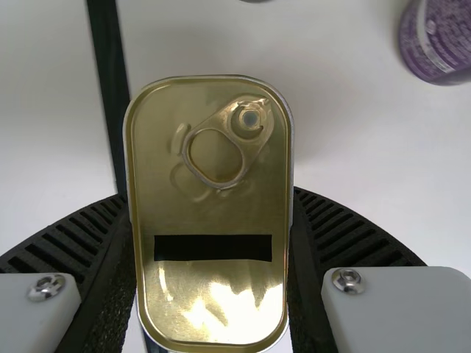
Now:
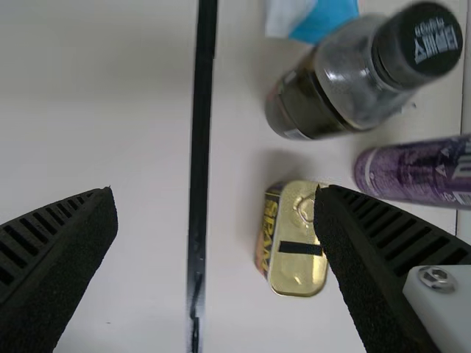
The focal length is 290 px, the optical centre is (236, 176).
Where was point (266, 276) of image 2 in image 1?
hidden
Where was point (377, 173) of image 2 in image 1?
[441, 14]
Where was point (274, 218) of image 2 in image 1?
hidden
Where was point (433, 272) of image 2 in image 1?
on the gripper
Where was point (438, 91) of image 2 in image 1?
out of view
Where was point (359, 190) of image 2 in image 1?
[414, 76]
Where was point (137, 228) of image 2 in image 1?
[43, 187]
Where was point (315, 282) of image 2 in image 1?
hidden
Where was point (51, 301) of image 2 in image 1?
on the gripper
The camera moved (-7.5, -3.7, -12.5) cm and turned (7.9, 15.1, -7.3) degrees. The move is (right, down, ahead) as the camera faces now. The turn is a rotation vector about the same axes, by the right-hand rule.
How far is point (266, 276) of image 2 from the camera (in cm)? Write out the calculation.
In image 1: hidden, so can't triangulate
Depth ~ 25.1 cm
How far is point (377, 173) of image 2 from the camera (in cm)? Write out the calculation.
In image 1: (441, 14)
Lens distortion: small
With the camera's turn undone = (441, 14) rotated by (-7.9, -15.1, 7.3) degrees = (348, 98)
Parallax in y = 98 - 173 = -75 px
Pixels from centre = 98 - 176 = -78 px
Depth = (focal length * move down - pixels from centre * move ahead) / parallax = (290 * (-3.7) - (-78) * (-12.5)) / (-75) = (-1073 - 975) / (-75) = -2048 / (-75) = 27.3 cm
